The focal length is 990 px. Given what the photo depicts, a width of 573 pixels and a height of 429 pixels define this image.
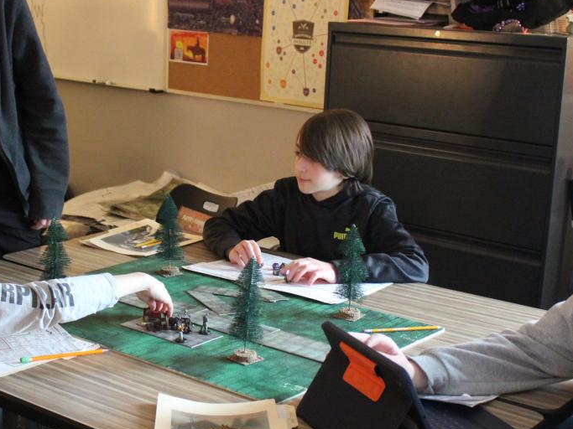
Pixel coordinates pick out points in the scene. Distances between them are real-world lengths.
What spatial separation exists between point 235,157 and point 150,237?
2.12 m

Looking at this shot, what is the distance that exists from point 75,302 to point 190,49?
10.2 ft

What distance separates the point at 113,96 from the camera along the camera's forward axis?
526 centimetres

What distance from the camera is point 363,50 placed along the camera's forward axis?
3.52 m

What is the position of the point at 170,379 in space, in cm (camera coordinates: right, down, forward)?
(-21, 29, 175)

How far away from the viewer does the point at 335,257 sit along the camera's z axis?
2700 millimetres

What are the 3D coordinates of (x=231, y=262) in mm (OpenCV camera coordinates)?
(-139, 123, 2514)

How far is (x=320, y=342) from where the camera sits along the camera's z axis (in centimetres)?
197

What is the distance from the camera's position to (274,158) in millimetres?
4593

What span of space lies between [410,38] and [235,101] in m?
1.45

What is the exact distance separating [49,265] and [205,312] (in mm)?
432

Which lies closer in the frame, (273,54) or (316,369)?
(316,369)

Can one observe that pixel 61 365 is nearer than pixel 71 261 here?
Yes

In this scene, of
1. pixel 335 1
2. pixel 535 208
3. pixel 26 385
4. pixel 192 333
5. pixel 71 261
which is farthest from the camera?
pixel 335 1

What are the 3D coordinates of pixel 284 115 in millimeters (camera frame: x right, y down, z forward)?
(-9, -452, 4512)

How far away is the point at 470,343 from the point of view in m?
1.83

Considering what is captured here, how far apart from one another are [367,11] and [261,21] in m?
0.58

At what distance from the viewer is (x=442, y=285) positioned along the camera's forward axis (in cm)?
347

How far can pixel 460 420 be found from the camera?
1645mm

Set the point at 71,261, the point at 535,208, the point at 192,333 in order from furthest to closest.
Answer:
the point at 535,208 → the point at 71,261 → the point at 192,333

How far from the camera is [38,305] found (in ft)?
5.96

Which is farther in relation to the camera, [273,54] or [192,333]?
[273,54]

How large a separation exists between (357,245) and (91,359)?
0.64 m
